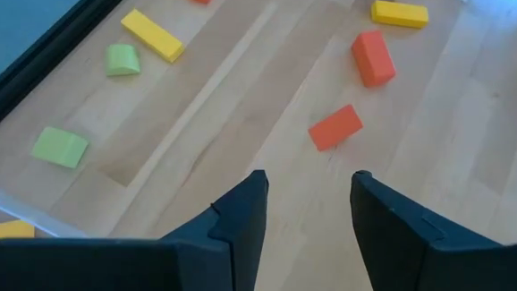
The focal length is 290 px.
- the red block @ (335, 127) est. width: 3 cm
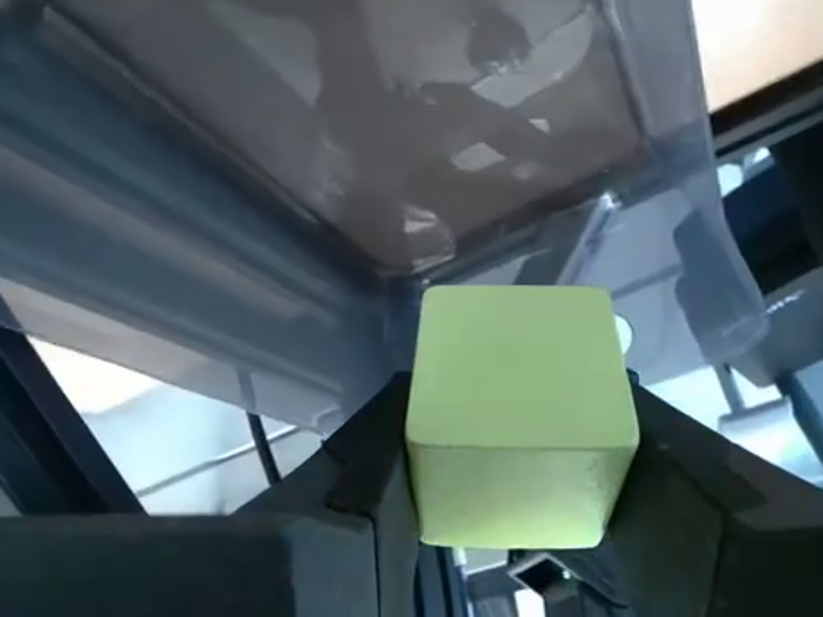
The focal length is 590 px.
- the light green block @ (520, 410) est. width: 3 cm
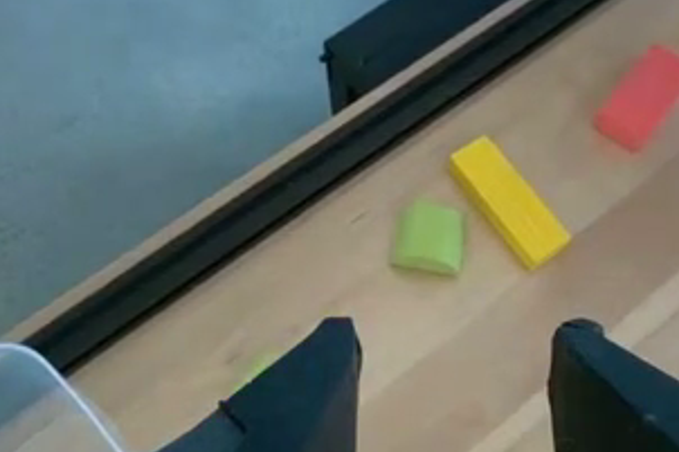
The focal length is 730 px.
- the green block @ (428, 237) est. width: 3 cm
